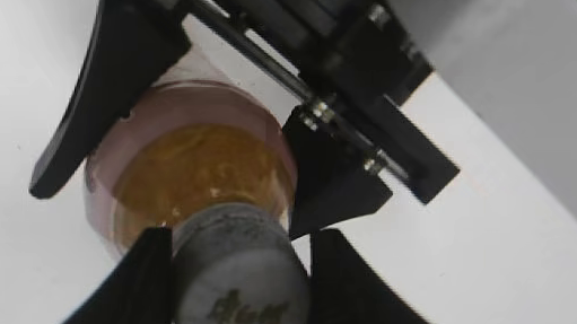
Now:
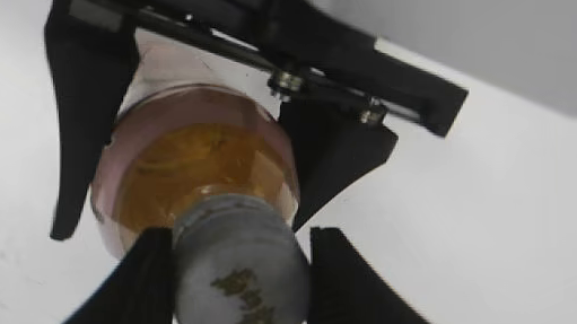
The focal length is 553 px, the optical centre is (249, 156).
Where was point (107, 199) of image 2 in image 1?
[112, 173]
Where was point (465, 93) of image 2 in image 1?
[457, 170]
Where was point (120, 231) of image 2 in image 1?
[115, 209]
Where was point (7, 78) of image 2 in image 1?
[3, 13]
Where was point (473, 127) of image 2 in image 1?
hidden
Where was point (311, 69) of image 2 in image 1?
[343, 105]
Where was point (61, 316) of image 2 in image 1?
out of view
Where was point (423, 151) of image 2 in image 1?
hidden
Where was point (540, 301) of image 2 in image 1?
out of view
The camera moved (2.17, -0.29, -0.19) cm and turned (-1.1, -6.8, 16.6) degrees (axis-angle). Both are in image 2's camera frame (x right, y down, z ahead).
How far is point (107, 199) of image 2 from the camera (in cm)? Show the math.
Match in image 1: (112, 173)
Lens distortion: small
Corrected for the turn = (112, 173) rotated by (1.1, 6.8, -16.6) degrees = (188, 191)
Disparity in x = 188 − 107 = 81 px
Pixels from centre = 188 − 249 = -61 px
Depth = (focal length × move right − pixels from centre × move ahead) ÷ disparity = (553 × 2.17 − (-61) × (-0.19)) ÷ 81 = (1200.01 − 11.59) ÷ 81 = 1188.42 ÷ 81 = 14.7 cm
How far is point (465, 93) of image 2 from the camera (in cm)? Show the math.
Match in image 1: (457, 170)
Lens distortion: small
Corrected for the turn = (457, 170) rotated by (1.1, 6.8, -16.6) degrees = (528, 87)
Disparity in x = 528 − 465 = 63 px
Pixels from centre = 528 − 249 = 279 px
Depth = (focal length × move right − pixels from centre × move ahead) ÷ disparity = (553 × 2.17 − 279 × (-0.19)) ÷ 63 = (1200.01 − (-53.01)) ÷ 63 = 1253.02 ÷ 63 = 19.9 cm
